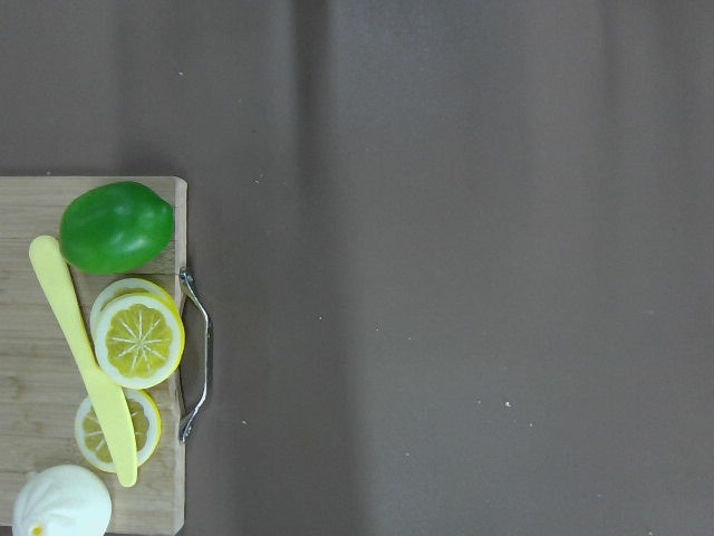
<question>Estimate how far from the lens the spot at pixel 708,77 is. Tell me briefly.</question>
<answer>The camera sees the spot at pixel 708,77 at a depth of 12.9 in.</answer>
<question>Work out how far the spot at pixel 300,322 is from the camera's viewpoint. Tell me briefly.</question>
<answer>The spot at pixel 300,322 is at a depth of 13.7 in.</answer>
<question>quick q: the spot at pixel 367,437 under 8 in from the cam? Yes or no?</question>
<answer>no</answer>
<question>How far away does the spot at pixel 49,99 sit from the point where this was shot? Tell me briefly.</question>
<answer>Relative to the camera, the spot at pixel 49,99 sits at a depth of 14.1 in.</answer>
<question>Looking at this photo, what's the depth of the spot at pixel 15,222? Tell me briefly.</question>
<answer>The range from the camera to the spot at pixel 15,222 is 13.6 in.</answer>
